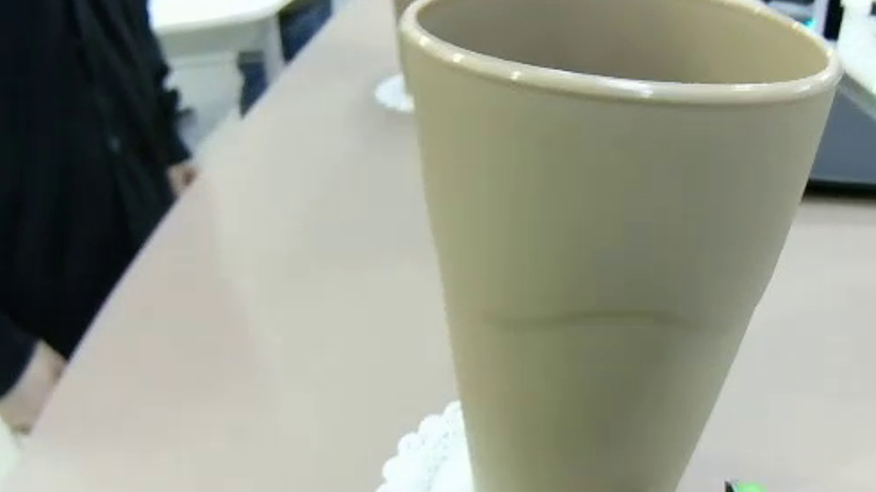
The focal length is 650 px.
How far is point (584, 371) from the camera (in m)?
0.121
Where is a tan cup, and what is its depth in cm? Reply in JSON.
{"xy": [623, 127], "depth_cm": 8.5}
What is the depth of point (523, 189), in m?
0.098
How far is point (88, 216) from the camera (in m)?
0.482
